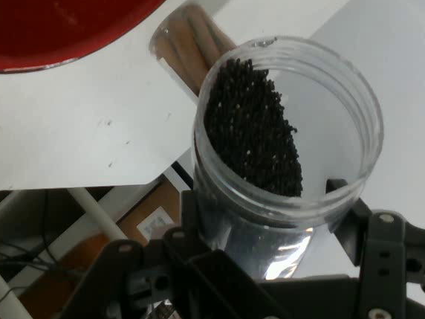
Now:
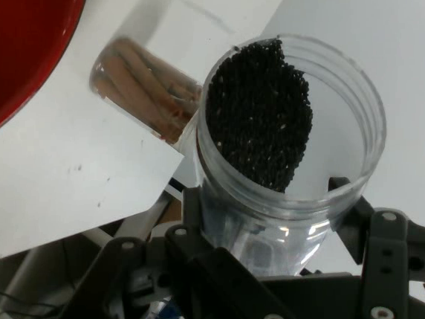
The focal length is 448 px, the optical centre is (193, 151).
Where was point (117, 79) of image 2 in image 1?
[180, 43]
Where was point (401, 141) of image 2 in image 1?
[406, 184]
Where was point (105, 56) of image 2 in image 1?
[173, 19]
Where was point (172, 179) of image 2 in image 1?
[176, 162]
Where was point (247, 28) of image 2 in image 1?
[296, 33]
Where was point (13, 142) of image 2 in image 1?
[64, 77]
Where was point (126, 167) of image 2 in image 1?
[146, 136]
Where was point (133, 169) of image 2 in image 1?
[150, 139]
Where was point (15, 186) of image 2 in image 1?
[49, 122]
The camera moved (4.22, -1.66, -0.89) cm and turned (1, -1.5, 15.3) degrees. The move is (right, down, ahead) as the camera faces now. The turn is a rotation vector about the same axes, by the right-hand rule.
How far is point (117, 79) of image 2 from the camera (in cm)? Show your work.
Match in image 1: (180, 43)
Lens distortion: small
With the camera's turn undone = (180, 43) rotated by (-1, 1.5, -15.3) degrees = (165, 57)
Shift in x = 165 - 117 = 48 px
Pixels from centre = 165 - 193 = -28 px
Depth = (focal length * move right - pixels from centre * move ahead) / shift = (448 * 4.22 - (-28) * (-0.89)) / 48 = (1890.56 - 24.92) / 48 = 1865.64 / 48 = 38.9 cm
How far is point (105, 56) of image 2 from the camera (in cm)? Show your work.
Match in image 1: (173, 19)
Lens distortion: small
With the camera's turn undone = (173, 19) rotated by (-1, 1.5, -15.3) degrees = (152, 36)
Shift in x = 152 - 105 = 47 px
Pixels from centre = 152 - 193 = -41 px
Depth = (focal length * move right - pixels from centre * move ahead) / shift = (448 * 4.22 - (-41) * (-0.89)) / 47 = (1890.56 - 36.49) / 47 = 1854.07 / 47 = 39.4 cm
